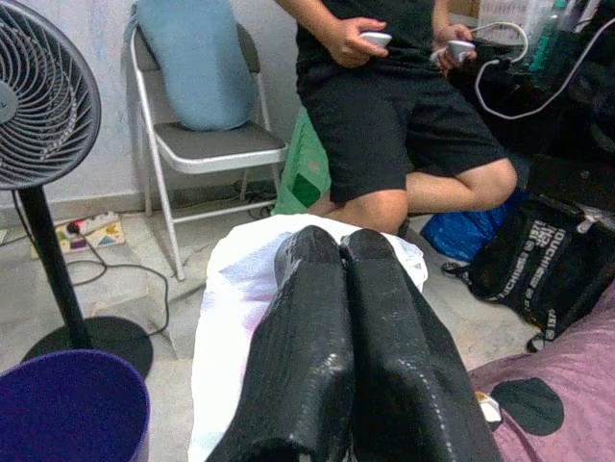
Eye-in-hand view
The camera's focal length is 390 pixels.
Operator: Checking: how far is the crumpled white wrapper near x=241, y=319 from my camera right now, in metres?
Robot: 0.106 m.
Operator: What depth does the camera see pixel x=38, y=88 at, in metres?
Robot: 0.532 m.
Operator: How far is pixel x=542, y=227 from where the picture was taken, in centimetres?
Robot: 108.2 cm.
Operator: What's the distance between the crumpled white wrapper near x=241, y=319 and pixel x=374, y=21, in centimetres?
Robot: 81.3 cm.
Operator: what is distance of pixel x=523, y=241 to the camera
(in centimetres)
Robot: 111.8 cm.
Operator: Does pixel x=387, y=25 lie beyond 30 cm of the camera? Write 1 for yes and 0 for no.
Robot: 1
